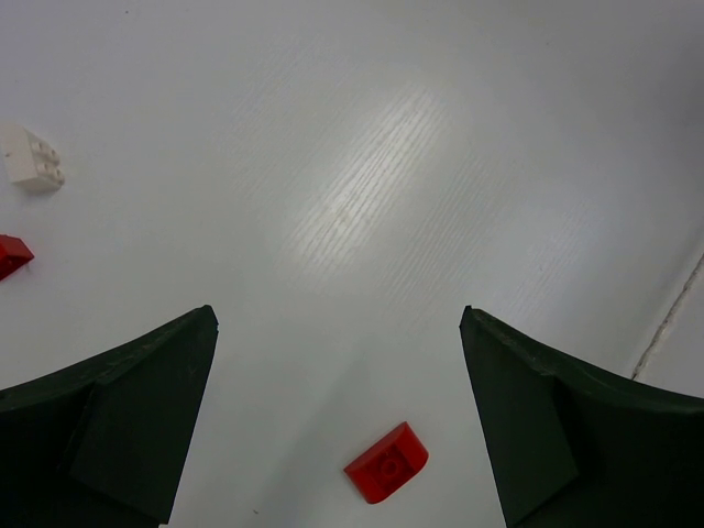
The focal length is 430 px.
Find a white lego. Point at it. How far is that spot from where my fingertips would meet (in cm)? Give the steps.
Where the fingertips would meet: pixel (336, 318), depth ≈ 14.9 cm
White lego: pixel (31, 160), depth ≈ 30.4 cm
Forward = object depth - fingertip depth = 30.4 - 14.9 = 15.5 cm
Right of the fingertips ≈ -22.5 cm
Down from the fingertips ≈ -9.3 cm
Straight-line distance = √(forward² + right² + down²) = √(15.5² + (-22.5)² + (-9.3)²) = 28.9 cm
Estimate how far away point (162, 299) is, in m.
0.34
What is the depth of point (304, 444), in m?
0.34
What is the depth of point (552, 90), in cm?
39.0
